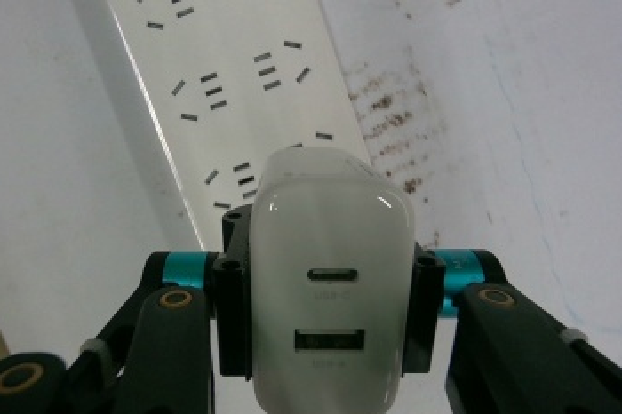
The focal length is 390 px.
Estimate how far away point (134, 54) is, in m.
0.170
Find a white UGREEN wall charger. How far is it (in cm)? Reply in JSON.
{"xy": [331, 238], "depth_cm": 7.2}
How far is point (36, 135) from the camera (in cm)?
20.3
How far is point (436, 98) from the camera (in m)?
0.198
